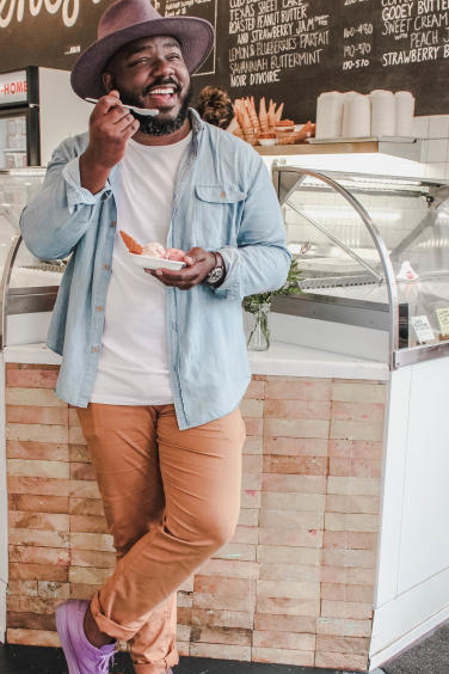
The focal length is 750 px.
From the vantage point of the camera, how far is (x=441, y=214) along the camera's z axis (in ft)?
10.3

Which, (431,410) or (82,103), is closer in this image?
(431,410)

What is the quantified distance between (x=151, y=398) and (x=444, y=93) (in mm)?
3207

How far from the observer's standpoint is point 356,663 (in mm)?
2491

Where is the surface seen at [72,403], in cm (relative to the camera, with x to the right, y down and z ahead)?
(-41, 18, 202)

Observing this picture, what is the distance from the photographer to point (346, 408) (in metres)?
2.40

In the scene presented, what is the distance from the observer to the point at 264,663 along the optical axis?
99.5 inches

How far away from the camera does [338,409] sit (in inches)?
94.8

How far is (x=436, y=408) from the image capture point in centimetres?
261

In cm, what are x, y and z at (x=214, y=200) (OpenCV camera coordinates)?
(-3, -36, 200)

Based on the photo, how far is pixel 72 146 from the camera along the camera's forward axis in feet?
6.72

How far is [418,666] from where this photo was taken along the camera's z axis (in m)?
2.51

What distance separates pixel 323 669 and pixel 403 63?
11.6ft

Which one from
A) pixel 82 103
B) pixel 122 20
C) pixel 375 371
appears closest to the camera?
pixel 122 20

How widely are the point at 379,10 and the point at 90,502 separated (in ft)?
11.9

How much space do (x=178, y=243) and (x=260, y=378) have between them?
0.63m

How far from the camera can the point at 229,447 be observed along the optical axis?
2.07m

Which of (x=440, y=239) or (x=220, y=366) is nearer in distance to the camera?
(x=220, y=366)

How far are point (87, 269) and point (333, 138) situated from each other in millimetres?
2730

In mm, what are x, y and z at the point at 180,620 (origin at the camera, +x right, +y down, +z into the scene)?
(-148, 966, 2550)

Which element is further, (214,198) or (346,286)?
(346,286)

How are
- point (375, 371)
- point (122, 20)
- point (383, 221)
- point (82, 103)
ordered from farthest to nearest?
point (82, 103) → point (383, 221) → point (375, 371) → point (122, 20)

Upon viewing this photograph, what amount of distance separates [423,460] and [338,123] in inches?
100.0
